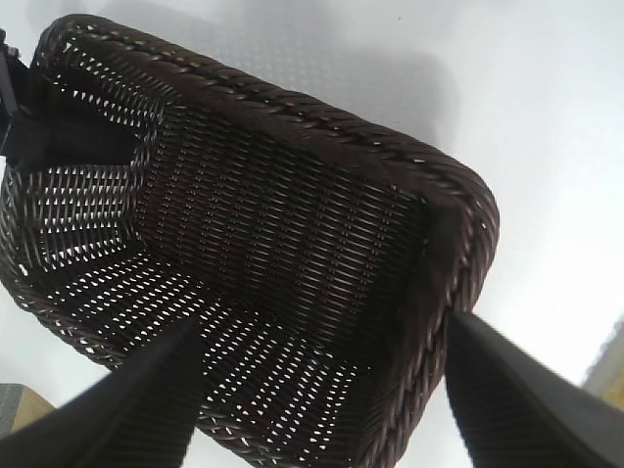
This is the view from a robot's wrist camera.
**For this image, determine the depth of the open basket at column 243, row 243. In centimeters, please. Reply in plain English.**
The estimated depth of the open basket at column 243, row 243 from the camera is 34.3 cm.

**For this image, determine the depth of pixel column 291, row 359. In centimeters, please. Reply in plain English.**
Along the camera's viewing axis, pixel column 291, row 359 is 31.3 cm out.

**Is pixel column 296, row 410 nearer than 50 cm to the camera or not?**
Yes

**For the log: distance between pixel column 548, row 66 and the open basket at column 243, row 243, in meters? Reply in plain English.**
The straight-line distance between pixel column 548, row 66 and the open basket at column 243, row 243 is 0.226 m.

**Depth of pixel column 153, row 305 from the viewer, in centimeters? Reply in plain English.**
Measured from the camera, pixel column 153, row 305 is 32.0 cm away.

